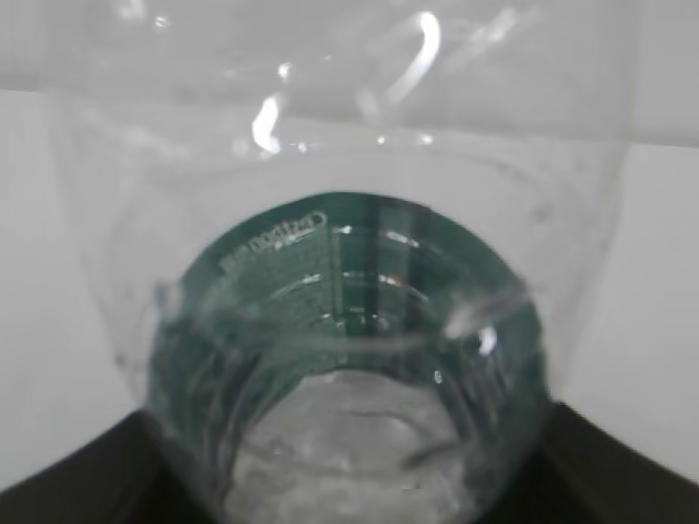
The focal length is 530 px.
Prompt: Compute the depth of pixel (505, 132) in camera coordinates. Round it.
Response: Approximately 34 cm.

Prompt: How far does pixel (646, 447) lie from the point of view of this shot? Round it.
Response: Approximately 17 cm.

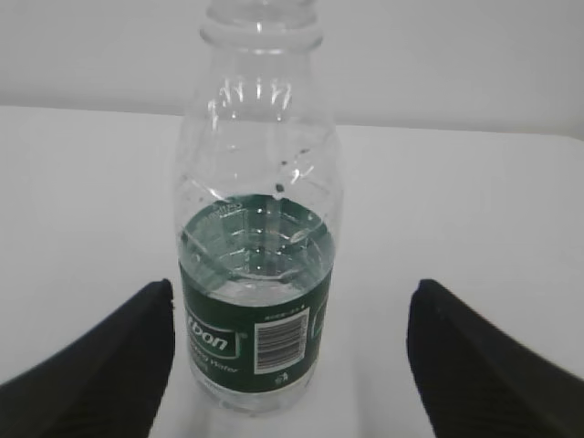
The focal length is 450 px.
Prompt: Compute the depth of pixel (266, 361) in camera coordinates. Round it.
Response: Approximately 17 cm.

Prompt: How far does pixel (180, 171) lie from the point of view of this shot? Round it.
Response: Approximately 35 cm.

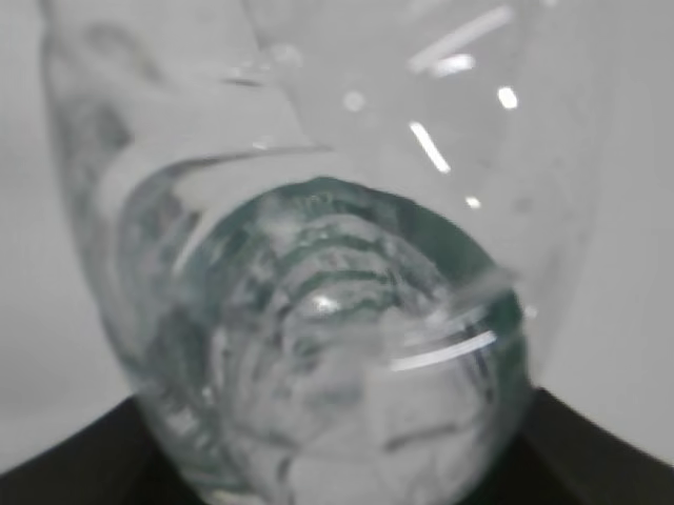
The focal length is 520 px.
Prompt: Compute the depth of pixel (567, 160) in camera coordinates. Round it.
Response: Approximately 33 cm.

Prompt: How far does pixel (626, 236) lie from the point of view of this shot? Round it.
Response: Approximately 33 cm.

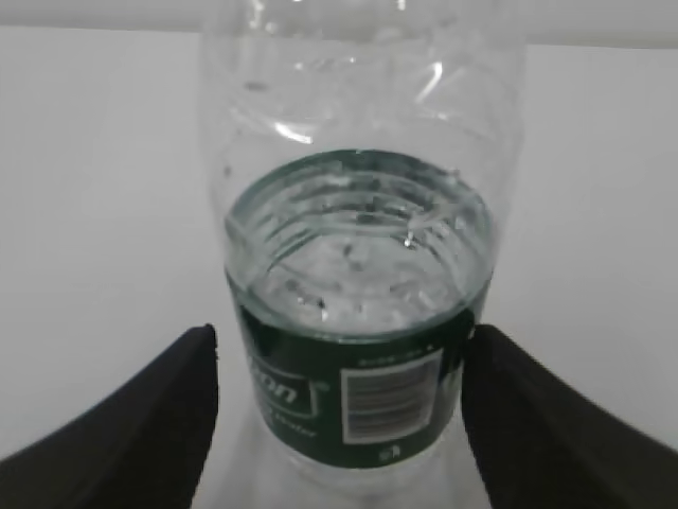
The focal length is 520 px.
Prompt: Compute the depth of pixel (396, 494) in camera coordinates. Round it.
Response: Approximately 15 cm.

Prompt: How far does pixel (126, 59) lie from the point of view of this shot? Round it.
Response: Approximately 36 cm.

